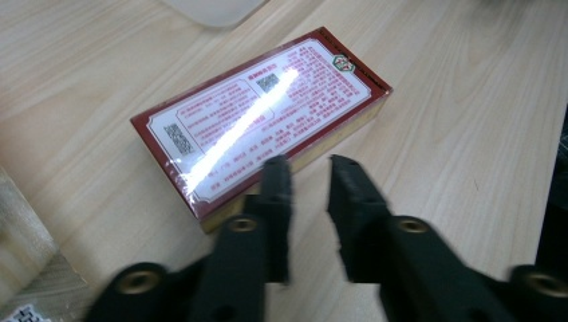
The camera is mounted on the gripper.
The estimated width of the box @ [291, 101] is 61 mm.
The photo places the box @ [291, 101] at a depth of 146 mm.
